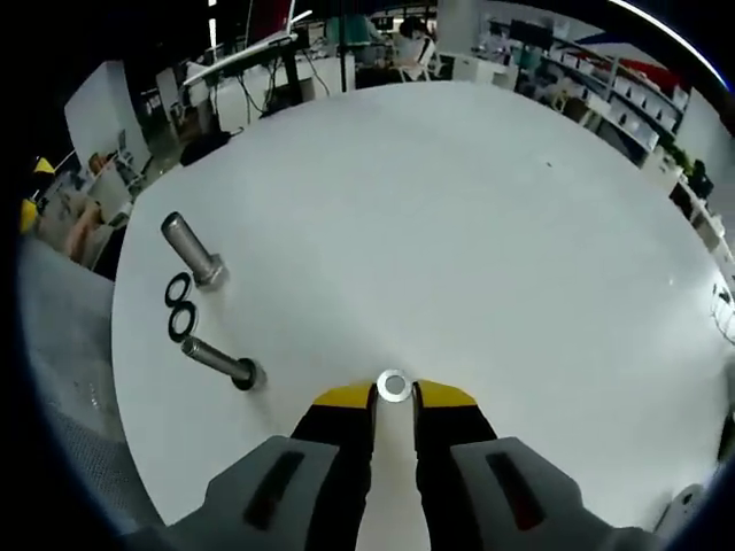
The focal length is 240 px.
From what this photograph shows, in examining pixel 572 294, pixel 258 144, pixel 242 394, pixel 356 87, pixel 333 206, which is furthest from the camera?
pixel 356 87

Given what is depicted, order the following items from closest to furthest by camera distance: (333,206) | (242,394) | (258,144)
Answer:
(242,394) < (333,206) < (258,144)

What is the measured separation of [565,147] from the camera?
33.3 centimetres

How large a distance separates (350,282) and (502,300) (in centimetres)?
10.3

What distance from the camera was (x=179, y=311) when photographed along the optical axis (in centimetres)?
14.4

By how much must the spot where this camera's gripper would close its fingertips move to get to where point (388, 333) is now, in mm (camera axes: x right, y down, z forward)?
(-9, -21, 13)

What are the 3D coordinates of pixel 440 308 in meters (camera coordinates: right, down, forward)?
(0.035, 0.020, 0.149)

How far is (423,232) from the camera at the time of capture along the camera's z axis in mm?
186

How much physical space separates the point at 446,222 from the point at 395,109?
12.36 inches

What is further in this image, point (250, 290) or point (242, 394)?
point (250, 290)

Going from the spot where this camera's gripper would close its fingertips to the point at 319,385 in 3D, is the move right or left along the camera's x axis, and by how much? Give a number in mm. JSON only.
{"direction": "left", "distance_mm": 47}

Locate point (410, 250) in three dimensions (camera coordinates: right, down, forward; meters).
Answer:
(0.019, -0.018, 0.175)

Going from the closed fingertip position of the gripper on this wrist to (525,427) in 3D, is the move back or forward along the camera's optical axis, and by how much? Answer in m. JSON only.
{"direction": "back", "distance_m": 0.025}

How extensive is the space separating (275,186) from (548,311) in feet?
0.911

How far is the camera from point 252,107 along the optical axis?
1.346 meters

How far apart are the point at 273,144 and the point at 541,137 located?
0.478 m

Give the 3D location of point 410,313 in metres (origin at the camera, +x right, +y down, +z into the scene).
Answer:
(0.016, 0.023, 0.147)

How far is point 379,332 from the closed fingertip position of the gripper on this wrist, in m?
0.029

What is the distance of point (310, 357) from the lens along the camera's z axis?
0.431ft

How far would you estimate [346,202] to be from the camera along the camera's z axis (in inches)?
8.16

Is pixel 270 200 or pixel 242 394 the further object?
pixel 270 200

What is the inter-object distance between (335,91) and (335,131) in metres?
1.897

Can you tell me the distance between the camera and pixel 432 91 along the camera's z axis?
1.577ft

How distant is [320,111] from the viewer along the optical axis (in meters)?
0.376

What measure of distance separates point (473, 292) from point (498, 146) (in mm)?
261

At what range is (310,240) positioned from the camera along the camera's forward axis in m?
0.182

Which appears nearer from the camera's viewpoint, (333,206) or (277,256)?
(277,256)
